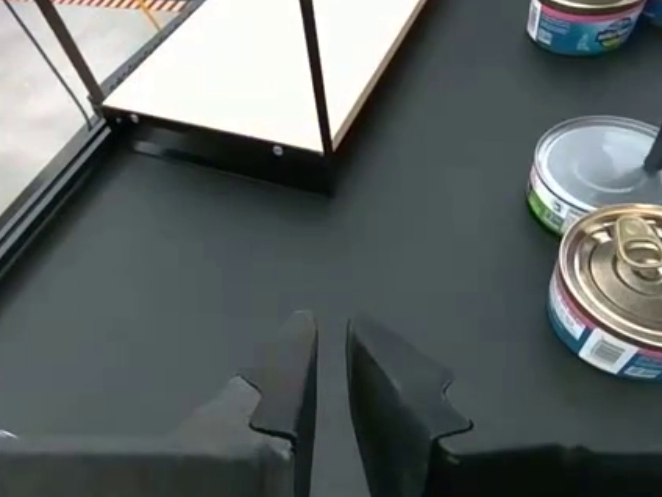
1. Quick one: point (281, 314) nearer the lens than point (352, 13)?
Yes.
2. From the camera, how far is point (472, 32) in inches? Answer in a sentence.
The camera is 18.6 inches from point (472, 32).
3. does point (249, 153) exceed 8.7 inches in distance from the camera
Yes.
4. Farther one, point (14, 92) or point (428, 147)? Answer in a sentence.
That would be point (14, 92).
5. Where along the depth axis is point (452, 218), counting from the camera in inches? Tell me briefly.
Roughly 13.5 inches from the viewpoint.
